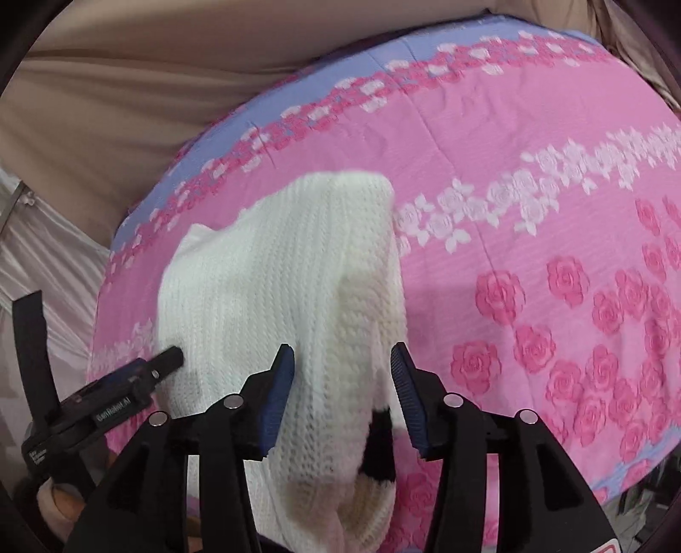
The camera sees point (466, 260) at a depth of 17 centimetres.
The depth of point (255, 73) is 44 centimetres.
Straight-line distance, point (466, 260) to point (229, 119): 60 centimetres.
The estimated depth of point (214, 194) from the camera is 36 centimetres.
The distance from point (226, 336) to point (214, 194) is 30 centimetres.
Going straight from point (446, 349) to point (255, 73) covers 67 centimetres.
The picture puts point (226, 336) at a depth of 16 centimetres.
